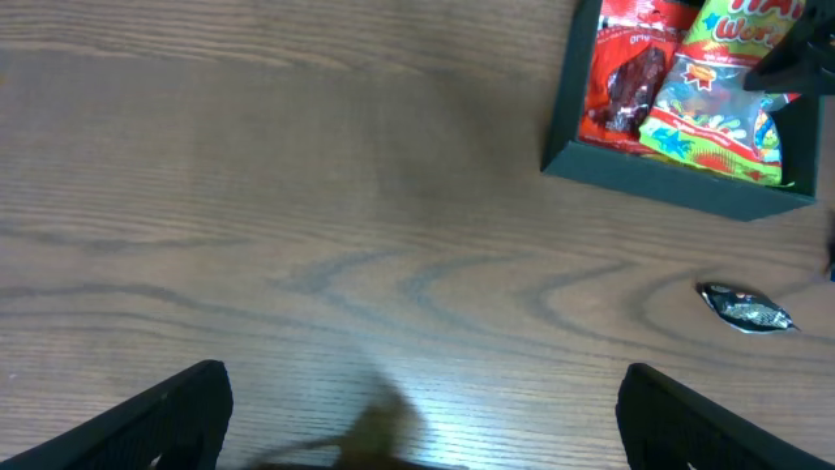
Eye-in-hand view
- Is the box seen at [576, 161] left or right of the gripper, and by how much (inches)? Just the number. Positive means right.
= 5.3
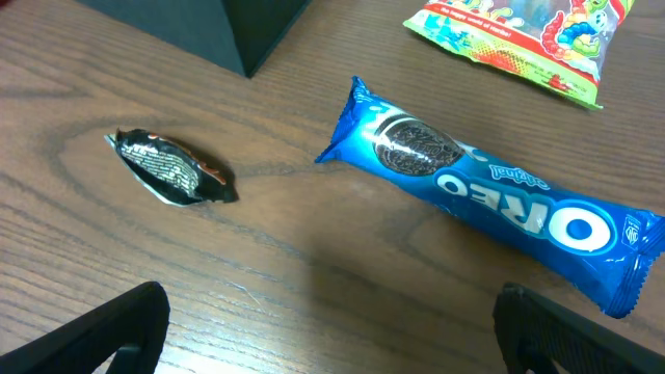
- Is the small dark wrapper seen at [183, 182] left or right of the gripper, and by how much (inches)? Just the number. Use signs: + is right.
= -3.2
